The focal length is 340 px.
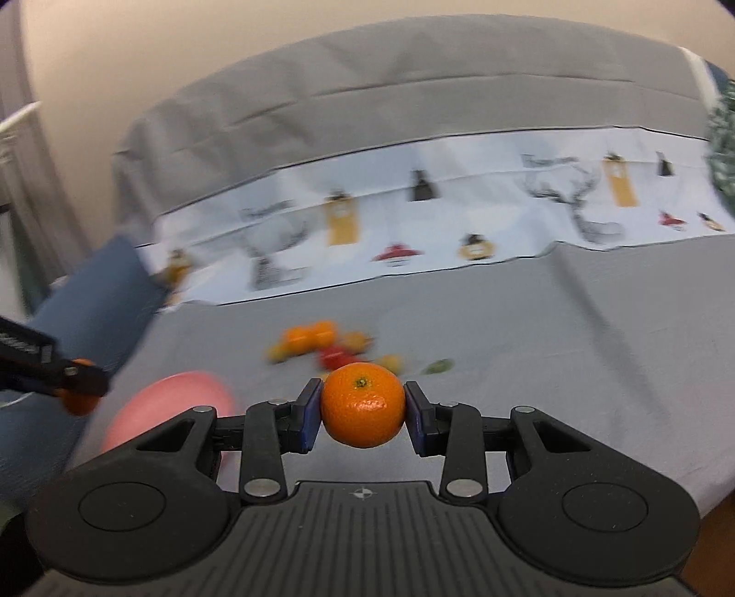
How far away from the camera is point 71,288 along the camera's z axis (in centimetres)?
45.8

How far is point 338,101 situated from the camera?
579 mm

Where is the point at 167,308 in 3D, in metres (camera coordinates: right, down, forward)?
(-0.402, 0.000, 0.620)

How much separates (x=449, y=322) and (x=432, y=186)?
1.097ft

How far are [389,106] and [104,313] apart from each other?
650 millimetres

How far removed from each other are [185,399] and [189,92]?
24.97 inches

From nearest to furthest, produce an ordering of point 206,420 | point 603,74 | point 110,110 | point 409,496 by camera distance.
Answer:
point 409,496 < point 206,420 < point 603,74 < point 110,110

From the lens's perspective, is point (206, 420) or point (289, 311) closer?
point (206, 420)

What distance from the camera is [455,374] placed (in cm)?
36.3

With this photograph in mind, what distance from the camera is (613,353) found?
1.029 ft

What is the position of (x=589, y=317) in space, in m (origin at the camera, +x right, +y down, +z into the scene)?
(0.283, 0.011, 0.366)

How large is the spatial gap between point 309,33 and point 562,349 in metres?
0.80

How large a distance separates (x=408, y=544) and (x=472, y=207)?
0.66 metres

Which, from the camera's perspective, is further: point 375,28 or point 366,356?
point 375,28

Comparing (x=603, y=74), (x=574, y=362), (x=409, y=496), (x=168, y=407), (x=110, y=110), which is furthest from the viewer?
(x=110, y=110)

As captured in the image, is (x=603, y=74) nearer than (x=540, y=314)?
No

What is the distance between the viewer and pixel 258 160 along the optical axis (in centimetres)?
62.4

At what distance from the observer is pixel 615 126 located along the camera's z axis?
54.0cm

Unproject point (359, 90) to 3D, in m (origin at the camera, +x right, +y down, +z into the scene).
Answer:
(-0.011, -0.424, 0.574)

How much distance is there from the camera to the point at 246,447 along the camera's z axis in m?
0.07

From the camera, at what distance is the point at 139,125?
22.90 inches

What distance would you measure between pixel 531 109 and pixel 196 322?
30.73 inches

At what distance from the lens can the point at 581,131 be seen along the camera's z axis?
0.56 metres
